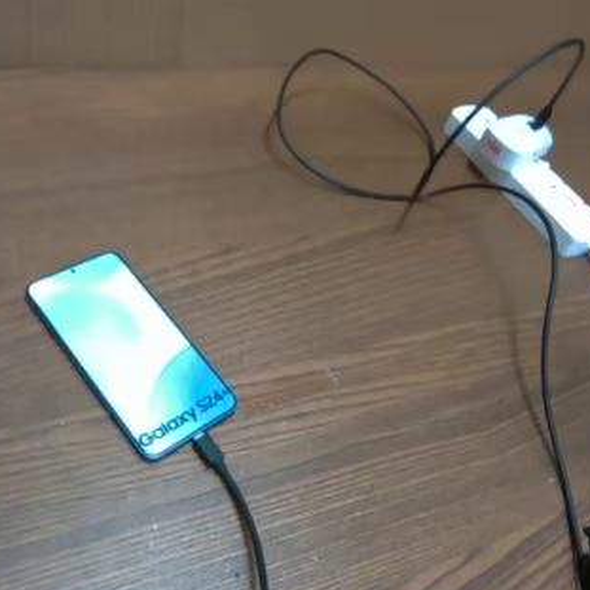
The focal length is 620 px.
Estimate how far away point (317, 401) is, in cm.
43.9
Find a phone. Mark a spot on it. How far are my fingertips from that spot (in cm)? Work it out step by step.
Where the fingertips would meet: at (247, 561), depth ~ 9.5 cm
Phone: at (165, 395), depth ~ 40.5 cm
Ahead = object depth - fingertip depth = 40.5 - 9.5 = 31.0 cm
Right of the fingertips ~ -5.6 cm
Down from the fingertips ~ 0.1 cm
Distance = sqrt(ahead**2 + right**2 + down**2) = sqrt(31.0**2 + (-5.6)**2 + 0.1**2) = 31.5 cm
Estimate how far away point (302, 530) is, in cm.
38.1
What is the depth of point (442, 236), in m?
0.580
